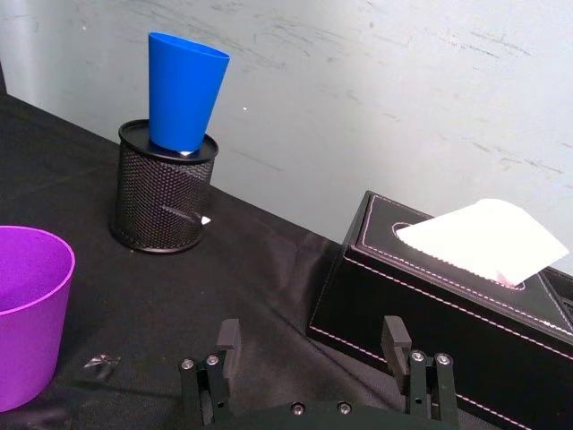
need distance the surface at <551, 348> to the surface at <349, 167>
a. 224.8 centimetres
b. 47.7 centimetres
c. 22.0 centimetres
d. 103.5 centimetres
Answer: b
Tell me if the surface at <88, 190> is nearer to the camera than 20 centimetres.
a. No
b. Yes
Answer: a
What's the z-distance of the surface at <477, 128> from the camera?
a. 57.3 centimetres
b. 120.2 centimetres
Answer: a
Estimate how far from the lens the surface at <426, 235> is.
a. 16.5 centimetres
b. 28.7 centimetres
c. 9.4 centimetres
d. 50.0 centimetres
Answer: b
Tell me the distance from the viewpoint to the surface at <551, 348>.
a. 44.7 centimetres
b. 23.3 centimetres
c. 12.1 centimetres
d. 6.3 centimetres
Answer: b
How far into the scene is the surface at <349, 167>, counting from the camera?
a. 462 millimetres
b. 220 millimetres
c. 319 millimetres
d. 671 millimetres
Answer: d
